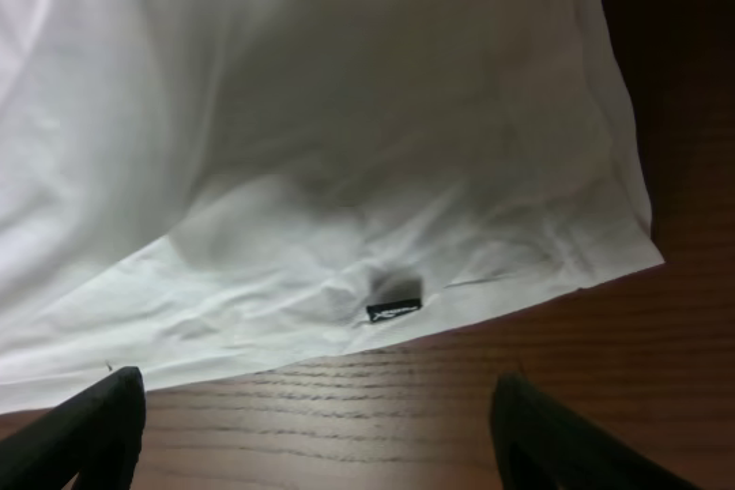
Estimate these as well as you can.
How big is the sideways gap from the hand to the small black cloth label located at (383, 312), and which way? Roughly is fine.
2 cm right
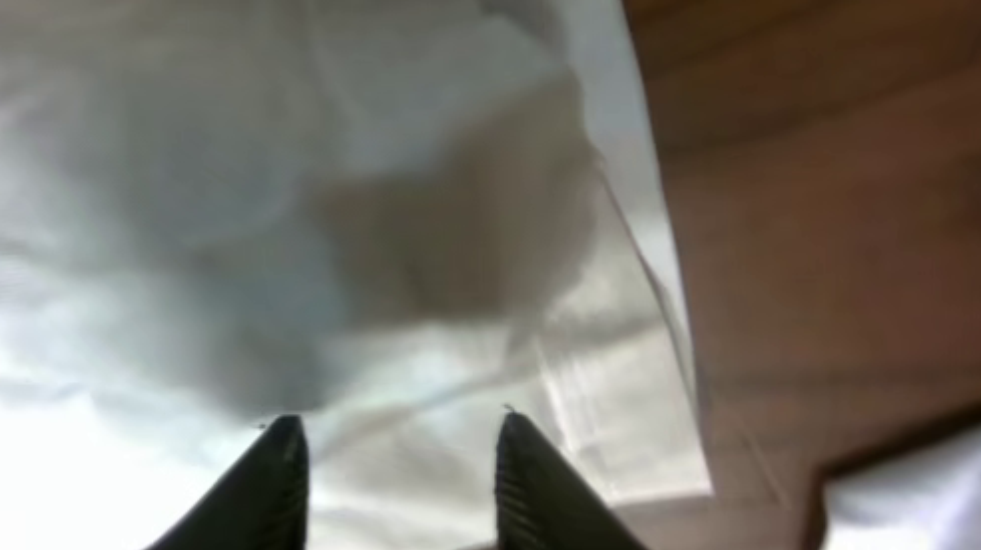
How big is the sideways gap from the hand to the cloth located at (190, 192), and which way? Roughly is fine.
4 cm left
